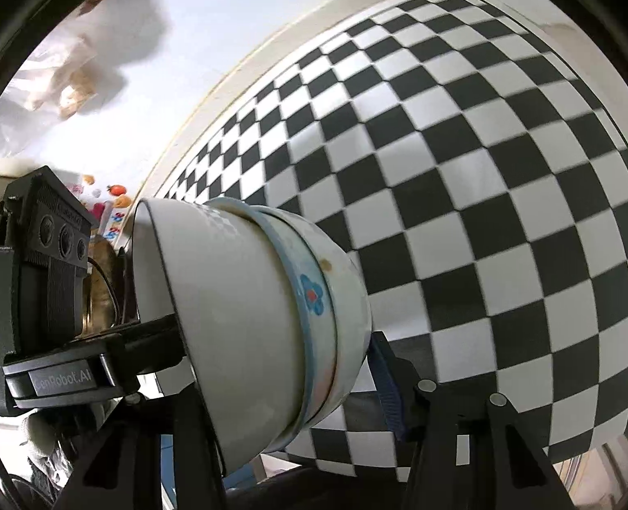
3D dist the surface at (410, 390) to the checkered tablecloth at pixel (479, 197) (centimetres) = 13.3
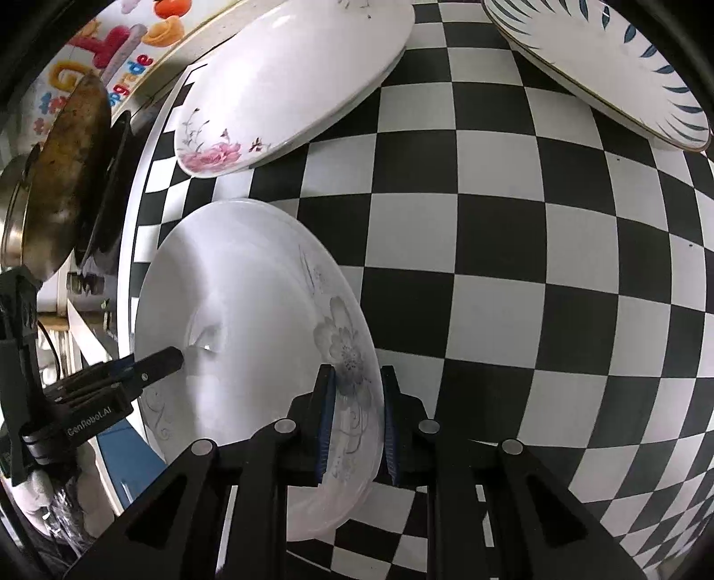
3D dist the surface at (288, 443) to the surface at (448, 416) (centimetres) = 7.6
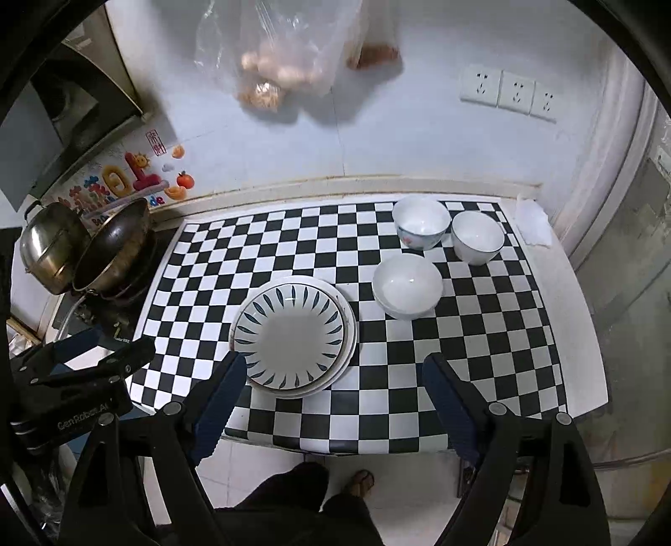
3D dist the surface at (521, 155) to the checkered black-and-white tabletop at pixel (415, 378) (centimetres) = 56.5
